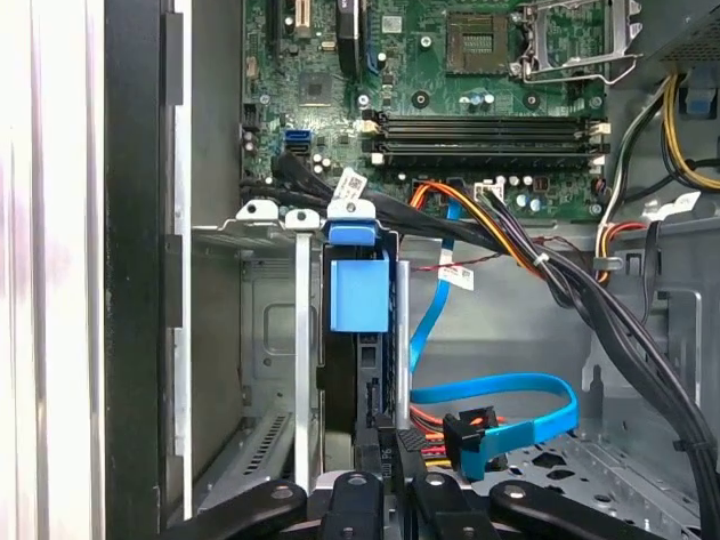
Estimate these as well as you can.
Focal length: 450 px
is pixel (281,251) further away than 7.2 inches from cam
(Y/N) Y
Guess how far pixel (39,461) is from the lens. Approximately 12.7 inches.
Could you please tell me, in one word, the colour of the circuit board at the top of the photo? Green
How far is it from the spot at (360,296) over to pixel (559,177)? Straight line: 8.2 inches.
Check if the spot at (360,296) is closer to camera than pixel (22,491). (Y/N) Y
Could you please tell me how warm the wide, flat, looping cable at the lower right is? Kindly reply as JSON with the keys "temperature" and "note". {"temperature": null, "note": "The cable's temperature can't be told from a photo."}
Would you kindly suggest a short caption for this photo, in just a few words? Gripper inside an open computer case
